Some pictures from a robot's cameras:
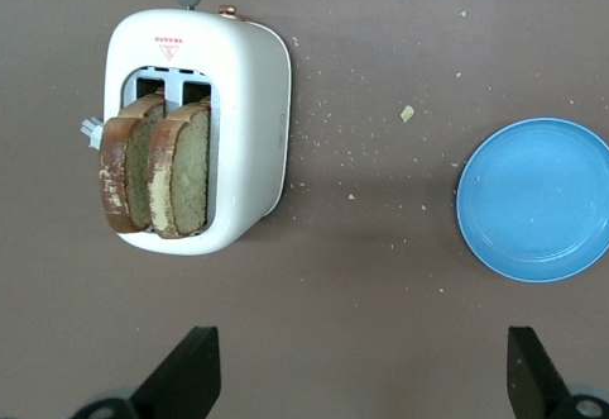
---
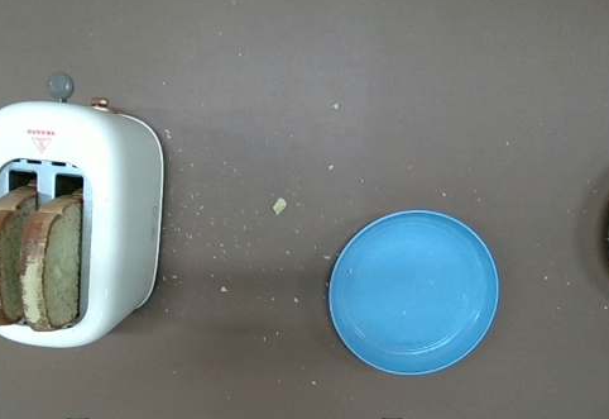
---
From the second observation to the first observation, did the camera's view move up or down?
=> Down.
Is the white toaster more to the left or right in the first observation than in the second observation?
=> Right.
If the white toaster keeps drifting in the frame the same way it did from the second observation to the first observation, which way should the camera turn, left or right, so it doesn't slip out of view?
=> Right.
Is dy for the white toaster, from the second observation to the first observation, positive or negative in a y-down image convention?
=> Negative.
